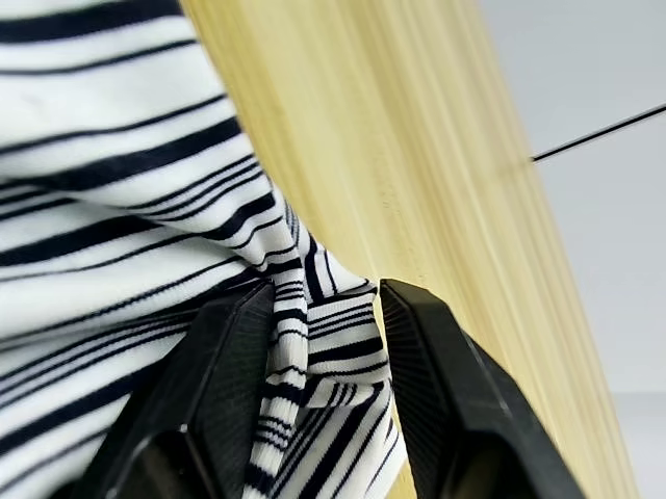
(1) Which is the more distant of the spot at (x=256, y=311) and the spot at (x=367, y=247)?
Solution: The spot at (x=367, y=247).
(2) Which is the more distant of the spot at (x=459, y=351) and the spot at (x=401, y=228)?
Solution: The spot at (x=401, y=228).
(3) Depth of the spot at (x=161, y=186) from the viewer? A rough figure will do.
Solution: 7 centimeters.
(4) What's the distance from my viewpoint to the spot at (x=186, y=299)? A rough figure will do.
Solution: 7 centimeters.
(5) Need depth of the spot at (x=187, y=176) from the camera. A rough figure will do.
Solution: 7 centimeters.
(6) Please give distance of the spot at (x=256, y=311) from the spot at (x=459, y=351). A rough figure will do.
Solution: 5 centimeters.
